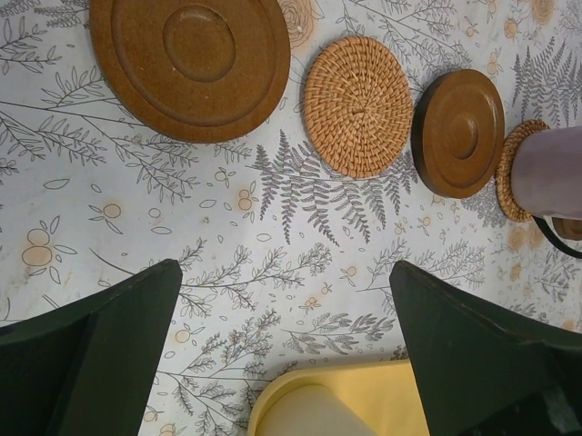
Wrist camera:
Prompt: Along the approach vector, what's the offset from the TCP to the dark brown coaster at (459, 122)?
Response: 18.0 cm

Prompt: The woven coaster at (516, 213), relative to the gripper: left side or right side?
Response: right

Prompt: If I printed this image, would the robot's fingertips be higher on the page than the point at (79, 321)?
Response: yes

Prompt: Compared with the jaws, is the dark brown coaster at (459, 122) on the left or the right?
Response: right

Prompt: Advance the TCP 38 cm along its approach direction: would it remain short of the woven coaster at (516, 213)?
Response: no

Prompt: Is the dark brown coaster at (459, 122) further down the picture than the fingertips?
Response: no

